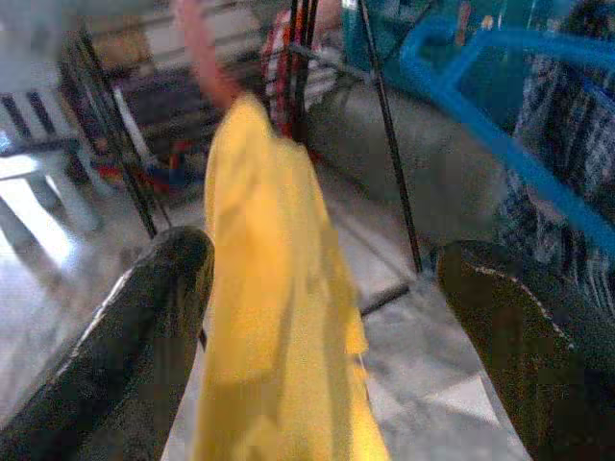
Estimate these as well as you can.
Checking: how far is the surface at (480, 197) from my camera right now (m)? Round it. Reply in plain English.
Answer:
The depth is 0.83 m.
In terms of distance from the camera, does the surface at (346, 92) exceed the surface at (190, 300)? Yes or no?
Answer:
yes
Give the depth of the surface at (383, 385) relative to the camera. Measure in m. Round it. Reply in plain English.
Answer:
It's roughly 0.86 m from the lens.
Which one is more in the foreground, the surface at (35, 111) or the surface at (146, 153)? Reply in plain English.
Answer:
Looks like the surface at (146, 153).
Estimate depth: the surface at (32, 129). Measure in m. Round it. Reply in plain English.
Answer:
The depth is 1.29 m.
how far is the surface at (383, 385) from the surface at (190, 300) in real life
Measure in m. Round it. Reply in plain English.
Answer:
~0.86 m
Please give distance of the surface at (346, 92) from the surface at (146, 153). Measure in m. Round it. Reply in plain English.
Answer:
0.58 m or so.
